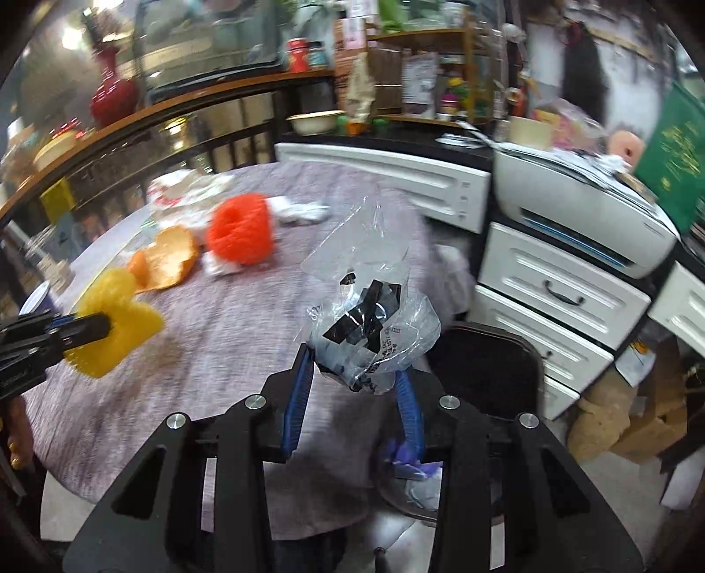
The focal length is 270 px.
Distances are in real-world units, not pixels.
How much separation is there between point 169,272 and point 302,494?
0.909 feet

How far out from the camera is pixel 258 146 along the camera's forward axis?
1.423m

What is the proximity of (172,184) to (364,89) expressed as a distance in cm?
56.5

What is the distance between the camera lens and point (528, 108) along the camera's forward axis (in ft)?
1.802

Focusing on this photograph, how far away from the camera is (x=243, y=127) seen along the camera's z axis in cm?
130.3

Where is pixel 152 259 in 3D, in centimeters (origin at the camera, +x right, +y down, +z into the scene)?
(-24.5, -3.1, 26.2)

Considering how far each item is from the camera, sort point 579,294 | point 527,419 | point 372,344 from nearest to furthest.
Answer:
point 527,419 < point 372,344 < point 579,294

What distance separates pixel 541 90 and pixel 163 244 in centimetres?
96.1

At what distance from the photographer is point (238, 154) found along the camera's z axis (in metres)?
1.358

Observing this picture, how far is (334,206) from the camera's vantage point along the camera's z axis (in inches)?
15.28

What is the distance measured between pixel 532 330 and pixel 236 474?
2.338 ft

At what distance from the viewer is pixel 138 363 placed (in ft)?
0.616

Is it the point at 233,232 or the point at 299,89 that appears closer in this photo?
the point at 233,232

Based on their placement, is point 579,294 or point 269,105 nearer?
point 579,294

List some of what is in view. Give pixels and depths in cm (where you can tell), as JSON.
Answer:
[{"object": "printer", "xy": [573, 194], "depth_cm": 33.8}, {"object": "crumpled clear plastic bag", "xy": [370, 326]}, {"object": "black chair seat", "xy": [485, 366], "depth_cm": 43.1}]

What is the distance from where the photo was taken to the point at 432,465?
1.412 ft

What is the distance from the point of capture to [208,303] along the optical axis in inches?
9.67

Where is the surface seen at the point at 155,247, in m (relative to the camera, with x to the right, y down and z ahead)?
(-0.250, -0.048, 0.273)
